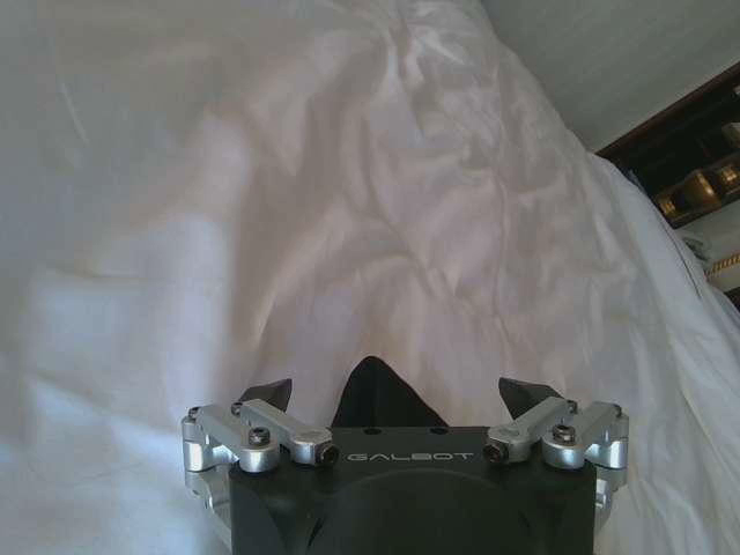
[INFO] distance from camera to the surface at (319, 300): 27 cm.
[INFO] foreground pick, the surface at (52, 274) vs the surface at (688, 90): The surface at (52, 274).
[INFO] the surface at (355, 397)–the surface at (52, 274) distance: 15 cm.
